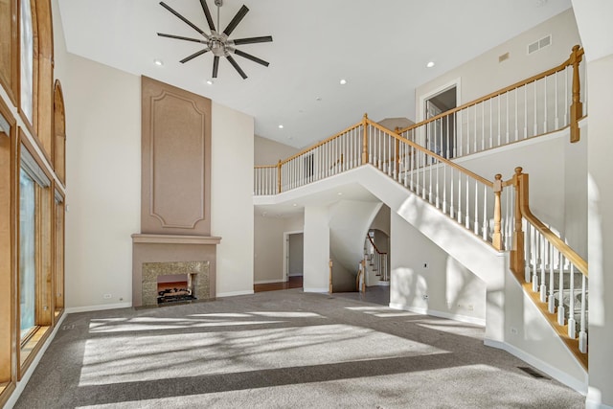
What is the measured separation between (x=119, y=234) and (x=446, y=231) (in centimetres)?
637

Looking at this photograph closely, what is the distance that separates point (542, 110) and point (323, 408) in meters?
5.46

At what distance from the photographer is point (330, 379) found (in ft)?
9.68

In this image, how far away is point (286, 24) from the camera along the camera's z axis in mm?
5465

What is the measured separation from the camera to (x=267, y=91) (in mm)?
7871

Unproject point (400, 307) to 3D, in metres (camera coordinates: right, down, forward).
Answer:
(1.94, 2.12, 6.52)

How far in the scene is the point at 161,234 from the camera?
725 cm

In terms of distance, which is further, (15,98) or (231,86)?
(231,86)

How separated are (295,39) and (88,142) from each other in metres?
4.64

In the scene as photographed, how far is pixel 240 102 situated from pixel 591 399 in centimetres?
833

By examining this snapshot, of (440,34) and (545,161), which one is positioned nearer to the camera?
(545,161)

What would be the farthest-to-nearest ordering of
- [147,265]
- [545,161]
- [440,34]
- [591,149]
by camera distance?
1. [147,265]
2. [440,34]
3. [545,161]
4. [591,149]

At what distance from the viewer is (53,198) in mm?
4473

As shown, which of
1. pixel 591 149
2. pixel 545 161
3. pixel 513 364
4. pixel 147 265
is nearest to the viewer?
pixel 591 149

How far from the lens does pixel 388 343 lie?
4059 mm

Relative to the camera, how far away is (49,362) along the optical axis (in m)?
3.45

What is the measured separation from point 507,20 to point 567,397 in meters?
5.54

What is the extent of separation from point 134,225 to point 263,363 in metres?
5.03

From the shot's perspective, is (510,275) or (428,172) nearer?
(510,275)

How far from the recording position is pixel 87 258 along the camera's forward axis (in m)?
6.27

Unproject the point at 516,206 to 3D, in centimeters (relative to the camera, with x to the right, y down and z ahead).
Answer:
(254, 2, 383)

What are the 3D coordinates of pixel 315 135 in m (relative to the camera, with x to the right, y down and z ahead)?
(0.32, -2.39, 11.02)

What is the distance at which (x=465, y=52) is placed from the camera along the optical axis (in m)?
6.17
